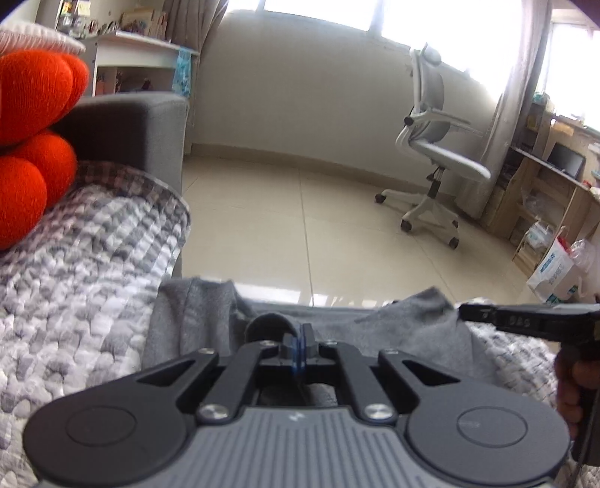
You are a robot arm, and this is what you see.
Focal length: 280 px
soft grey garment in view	true
